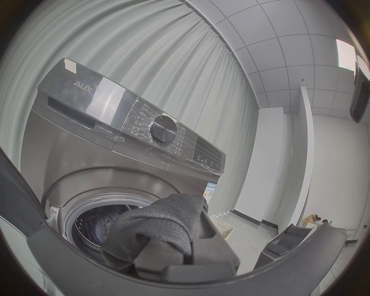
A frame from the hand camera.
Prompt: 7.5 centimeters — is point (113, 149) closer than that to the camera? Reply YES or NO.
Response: NO

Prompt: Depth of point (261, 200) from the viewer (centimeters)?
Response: It's about 167.9 centimeters away.

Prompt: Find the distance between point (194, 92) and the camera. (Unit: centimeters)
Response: It's 91.8 centimeters away.

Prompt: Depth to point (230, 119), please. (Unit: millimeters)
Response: It's 1374 millimeters away.

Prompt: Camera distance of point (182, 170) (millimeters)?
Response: 261 millimeters.

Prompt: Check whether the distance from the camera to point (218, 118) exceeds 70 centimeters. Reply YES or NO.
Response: YES

